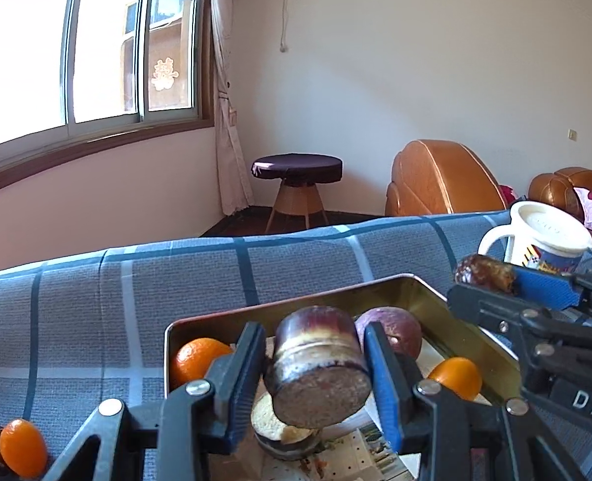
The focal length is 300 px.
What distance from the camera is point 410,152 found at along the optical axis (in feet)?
4.840

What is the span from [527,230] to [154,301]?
334 mm

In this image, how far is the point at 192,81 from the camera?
1.825 meters

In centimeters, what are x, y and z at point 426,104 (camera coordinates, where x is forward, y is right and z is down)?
(198.1, 97.7, -104.6)

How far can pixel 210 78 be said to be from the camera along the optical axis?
1902 millimetres

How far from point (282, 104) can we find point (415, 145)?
4.098 feet

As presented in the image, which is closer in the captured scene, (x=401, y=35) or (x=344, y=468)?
(x=344, y=468)

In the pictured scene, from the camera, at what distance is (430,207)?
118.1 centimetres

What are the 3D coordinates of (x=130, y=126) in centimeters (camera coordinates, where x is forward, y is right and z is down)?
(134.2, -87.9, -60.4)

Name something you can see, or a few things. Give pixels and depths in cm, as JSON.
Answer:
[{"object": "tin tray", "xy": [439, 317], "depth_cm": 21.1}]

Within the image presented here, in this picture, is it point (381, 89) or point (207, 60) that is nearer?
point (207, 60)

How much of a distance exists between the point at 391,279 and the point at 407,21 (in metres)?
2.391

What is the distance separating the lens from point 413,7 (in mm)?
1670

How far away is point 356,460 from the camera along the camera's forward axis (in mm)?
135

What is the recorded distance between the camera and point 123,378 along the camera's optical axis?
0.601 feet

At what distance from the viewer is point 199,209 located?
6.715ft

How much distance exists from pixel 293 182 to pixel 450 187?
42.90 inches

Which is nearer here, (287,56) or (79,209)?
(79,209)
